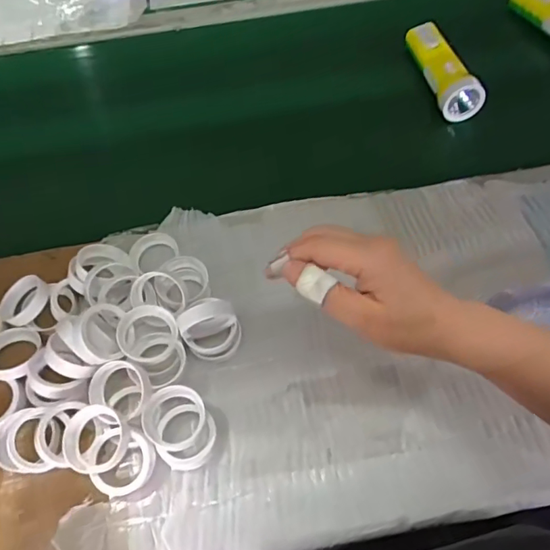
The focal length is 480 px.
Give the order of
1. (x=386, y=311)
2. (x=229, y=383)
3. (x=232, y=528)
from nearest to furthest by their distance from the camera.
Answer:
(x=386, y=311)
(x=232, y=528)
(x=229, y=383)

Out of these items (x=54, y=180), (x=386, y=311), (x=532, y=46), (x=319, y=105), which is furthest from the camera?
(x=54, y=180)

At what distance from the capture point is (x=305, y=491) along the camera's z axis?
1.311 ft

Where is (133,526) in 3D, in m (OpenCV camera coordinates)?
(-0.116, 0.205, 0.393)

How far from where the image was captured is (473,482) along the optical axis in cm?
40.4

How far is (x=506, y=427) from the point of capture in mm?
418

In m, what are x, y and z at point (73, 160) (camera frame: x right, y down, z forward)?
(-0.435, -0.247, 1.040)

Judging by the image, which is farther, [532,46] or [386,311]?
[532,46]

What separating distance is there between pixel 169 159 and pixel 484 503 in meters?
0.89

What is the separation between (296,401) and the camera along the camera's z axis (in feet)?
1.46

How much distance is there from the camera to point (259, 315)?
487 millimetres

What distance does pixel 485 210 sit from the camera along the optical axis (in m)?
0.54

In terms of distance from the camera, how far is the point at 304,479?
1.323ft

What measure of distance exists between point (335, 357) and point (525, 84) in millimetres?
612

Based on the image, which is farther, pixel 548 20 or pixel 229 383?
pixel 548 20

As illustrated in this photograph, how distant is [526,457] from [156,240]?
0.41 metres

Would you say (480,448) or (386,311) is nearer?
(386,311)

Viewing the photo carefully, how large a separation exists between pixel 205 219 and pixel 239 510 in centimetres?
30.5

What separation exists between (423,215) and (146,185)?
0.72m

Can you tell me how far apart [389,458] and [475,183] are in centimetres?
33.0

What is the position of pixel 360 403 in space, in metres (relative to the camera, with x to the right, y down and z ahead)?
(0.077, 0.116, 0.436)

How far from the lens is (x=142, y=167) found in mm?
1066

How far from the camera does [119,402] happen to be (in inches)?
17.64
